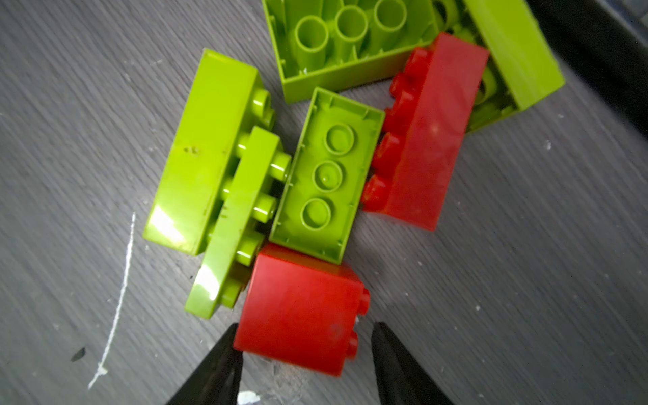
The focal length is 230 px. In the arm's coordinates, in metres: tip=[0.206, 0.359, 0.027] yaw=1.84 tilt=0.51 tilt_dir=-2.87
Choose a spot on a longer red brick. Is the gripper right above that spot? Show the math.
Longer red brick: at (423, 140)
Going straight down, the gripper lands at: (308, 333)
Gap right in the image ≈ 0.041 m
Gap up in the image ≈ 0.071 m
Image right, in the arm's axes = (cos(yaw), sin(yaw)) = (cos(1.84), sin(1.84)) = (-0.266, 0.964)
Image up, in the arm's axes = (-sin(yaw), cos(yaw)) = (-0.964, -0.266)
Move = gap right * image right + gap up * image up = 0.041 * (-0.266, 0.964) + 0.071 * (-0.964, -0.266) = (-0.079, 0.021) m
Goal = tip + move = (0.206, 0.359) + (-0.079, 0.021) = (0.127, 0.380) m
Distance to move = sqrt((-0.079)^2 + 0.021^2) = 0.082 m
Lined up (within 0.02 m)? 0.082 >= 0.02, so no
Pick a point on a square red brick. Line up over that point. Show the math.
Square red brick: at (301, 309)
Going straight down, the gripper lands at: (308, 333)
Gap right in the image ≈ -0.003 m
Gap up in the image ≈ 0.016 m
Image right, in the arm's axes = (cos(yaw), sin(yaw)) = (cos(1.84), sin(1.84)) = (-0.266, 0.964)
Image up, in the arm's axes = (-sin(yaw), cos(yaw)) = (-0.964, -0.266)
Move = gap right * image right + gap up * image up = -0.003 * (-0.266, 0.964) + 0.016 * (-0.964, -0.266) = (-0.015, -0.007) m
Goal = tip + move = (0.206, 0.359) + (-0.015, -0.007) = (0.191, 0.352) m
Distance to move = sqrt((-0.015)^2 + (-0.007)^2) = 0.017 m
Lined up before the move (within 0.02 m)? 0.017 < 0.02, so yes
